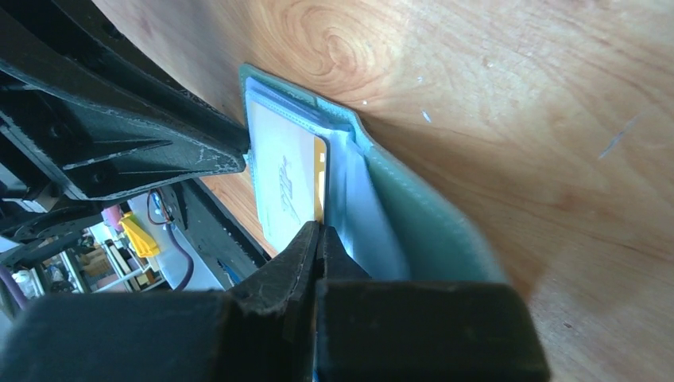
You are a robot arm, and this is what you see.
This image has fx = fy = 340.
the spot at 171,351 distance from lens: 3.0 cm
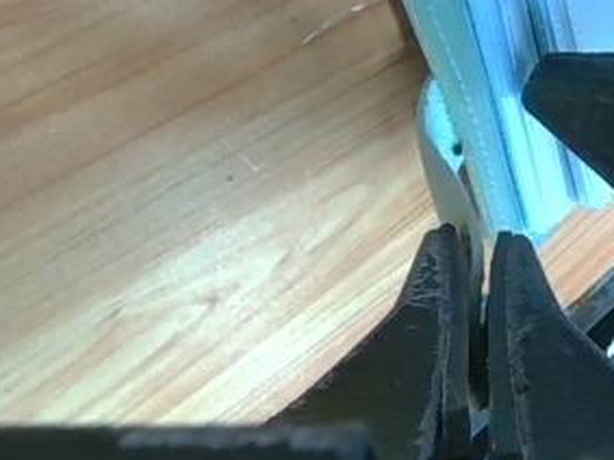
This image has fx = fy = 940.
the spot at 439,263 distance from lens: 12.6 cm
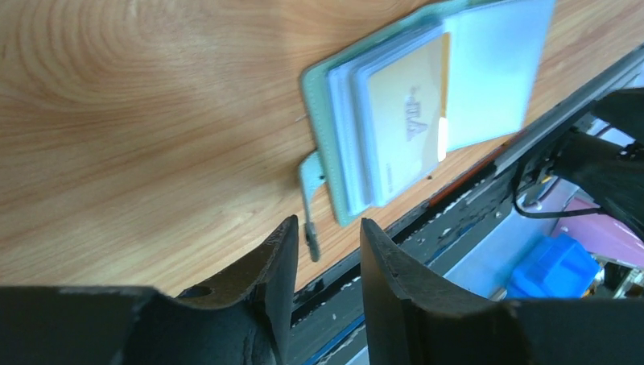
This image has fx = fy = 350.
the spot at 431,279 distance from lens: 8.4 cm
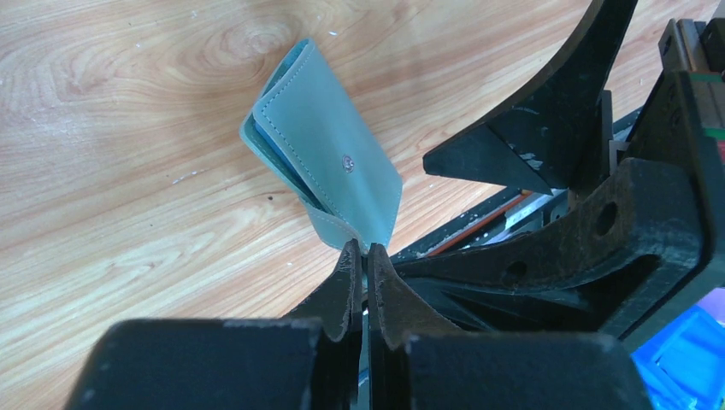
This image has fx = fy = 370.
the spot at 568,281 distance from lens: 8.6 cm
